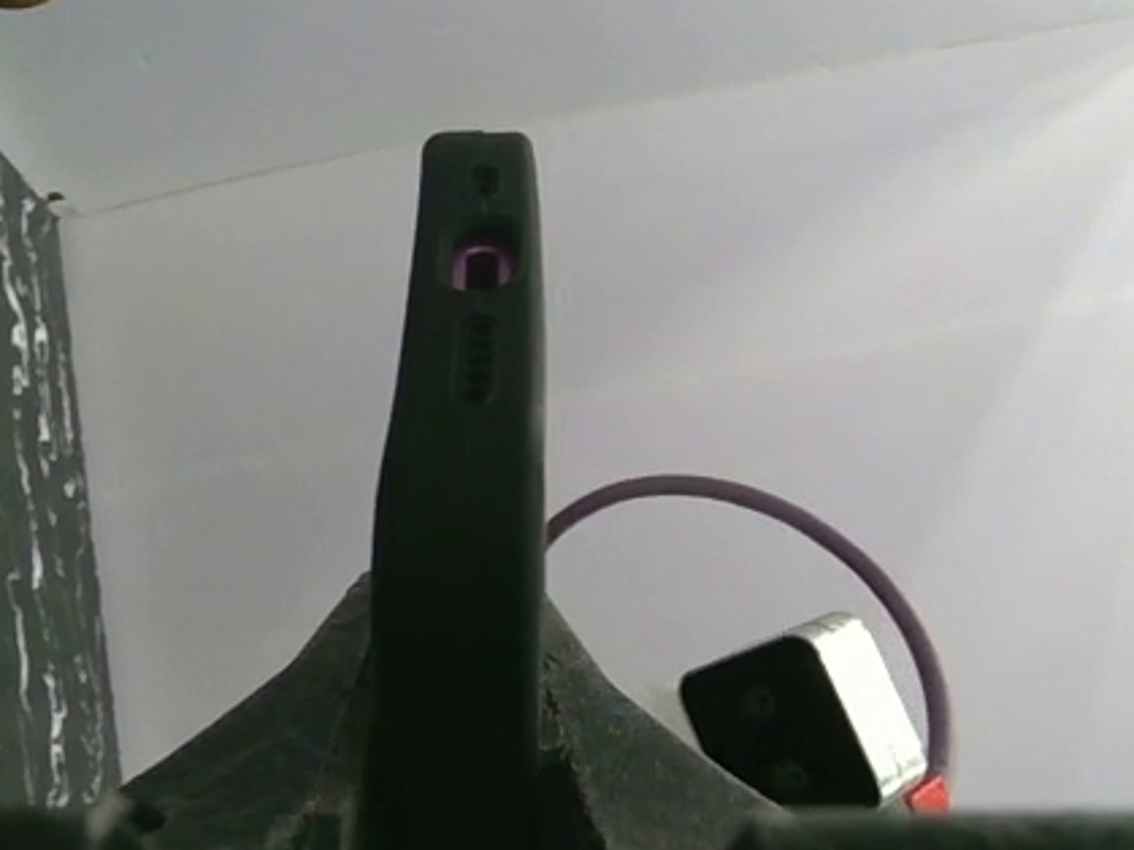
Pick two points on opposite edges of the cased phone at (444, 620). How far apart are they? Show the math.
Actual size ≈ 1.3 cm
Edges: (372, 618), (540, 624)
Size in the image = √((540 − 372)² + (624 − 618)²) = 168 px
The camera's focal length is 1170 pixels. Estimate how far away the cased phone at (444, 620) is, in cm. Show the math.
Depth = focal length × actual size ÷ size in the image = 1170 × 1.3 ÷ 168 = 9.1 cm
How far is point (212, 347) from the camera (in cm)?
91.3
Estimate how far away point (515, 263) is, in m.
0.106
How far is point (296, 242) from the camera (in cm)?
93.2
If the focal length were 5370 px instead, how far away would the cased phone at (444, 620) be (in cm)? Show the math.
Depth = focal length × actual size ÷ size in the image = 5370 × 1.3 ÷ 168 = 41.6 cm
